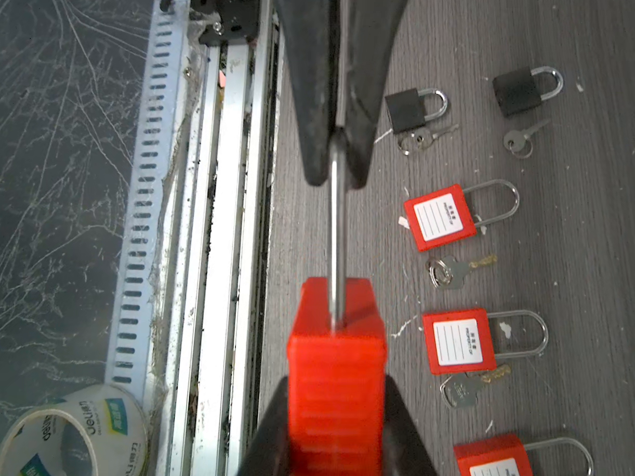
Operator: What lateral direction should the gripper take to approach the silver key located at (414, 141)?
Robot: right
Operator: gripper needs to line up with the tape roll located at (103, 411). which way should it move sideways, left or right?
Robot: left
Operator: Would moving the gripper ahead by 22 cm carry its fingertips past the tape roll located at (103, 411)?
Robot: Yes.
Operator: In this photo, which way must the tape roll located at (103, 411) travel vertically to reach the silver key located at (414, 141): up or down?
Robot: up
